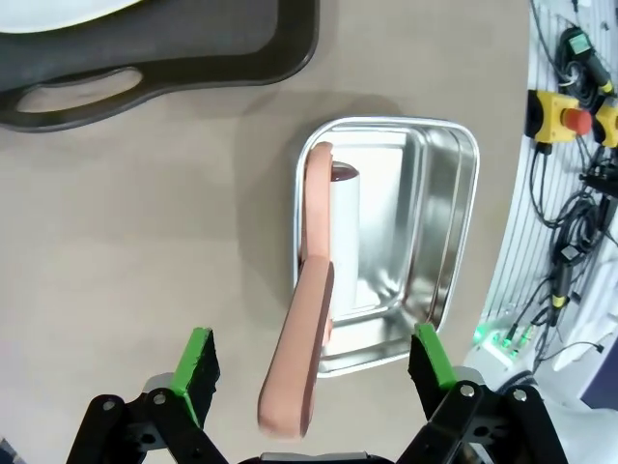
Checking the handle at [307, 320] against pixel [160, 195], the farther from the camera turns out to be pixel [160, 195].
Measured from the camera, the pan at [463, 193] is 22.8 centimeters away.
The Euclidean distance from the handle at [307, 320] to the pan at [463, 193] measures 15.0 centimeters.
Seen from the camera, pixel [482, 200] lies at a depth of 30.5 centimeters.
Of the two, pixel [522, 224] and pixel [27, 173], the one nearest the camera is pixel [27, 173].
